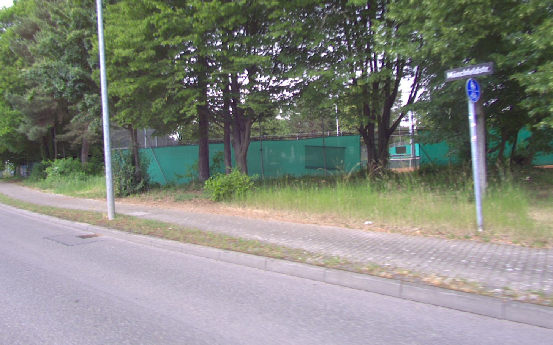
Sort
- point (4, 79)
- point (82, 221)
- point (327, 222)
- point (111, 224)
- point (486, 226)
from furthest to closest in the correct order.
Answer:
1. point (4, 79)
2. point (82, 221)
3. point (111, 224)
4. point (327, 222)
5. point (486, 226)

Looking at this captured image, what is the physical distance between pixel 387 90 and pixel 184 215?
28.9ft

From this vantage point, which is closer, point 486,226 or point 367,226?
point 486,226

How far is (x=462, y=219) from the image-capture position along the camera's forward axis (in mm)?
7327

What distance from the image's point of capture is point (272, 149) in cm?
1839

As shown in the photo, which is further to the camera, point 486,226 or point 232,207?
point 232,207

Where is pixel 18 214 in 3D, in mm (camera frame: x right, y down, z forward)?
(-9509, 1497, 13347)

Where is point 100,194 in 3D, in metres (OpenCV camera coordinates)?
(-8.31, 1.01, 17.38)

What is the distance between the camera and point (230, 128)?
1578 centimetres

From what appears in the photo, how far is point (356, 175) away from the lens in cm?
1618

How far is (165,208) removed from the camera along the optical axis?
12.2 m

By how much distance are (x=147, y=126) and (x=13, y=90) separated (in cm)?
2133

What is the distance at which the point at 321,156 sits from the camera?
1848cm

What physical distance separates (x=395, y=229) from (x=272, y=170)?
11.3 m

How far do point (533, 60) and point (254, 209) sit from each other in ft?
22.6

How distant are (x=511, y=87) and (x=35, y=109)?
1025 inches

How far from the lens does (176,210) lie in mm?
11450

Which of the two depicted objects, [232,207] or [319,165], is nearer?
[232,207]

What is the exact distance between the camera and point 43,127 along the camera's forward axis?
2538cm

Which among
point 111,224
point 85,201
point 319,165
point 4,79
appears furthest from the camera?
point 4,79

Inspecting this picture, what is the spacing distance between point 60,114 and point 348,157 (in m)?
25.9

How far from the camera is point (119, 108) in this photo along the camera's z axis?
13.9 meters

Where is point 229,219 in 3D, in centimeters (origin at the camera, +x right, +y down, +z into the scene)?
(-118, 115, 945)
